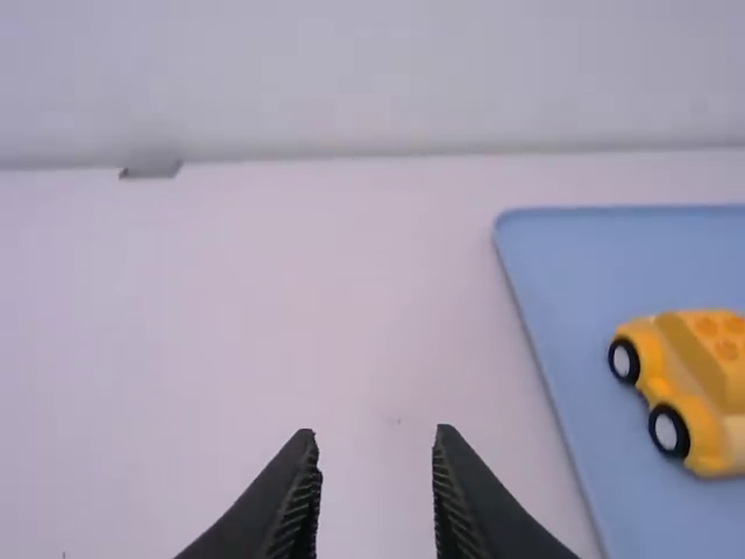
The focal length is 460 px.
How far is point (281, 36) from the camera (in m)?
0.464
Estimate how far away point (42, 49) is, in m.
0.467
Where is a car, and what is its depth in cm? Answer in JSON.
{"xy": [697, 384], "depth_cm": 23.6}
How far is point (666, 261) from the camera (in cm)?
37.5
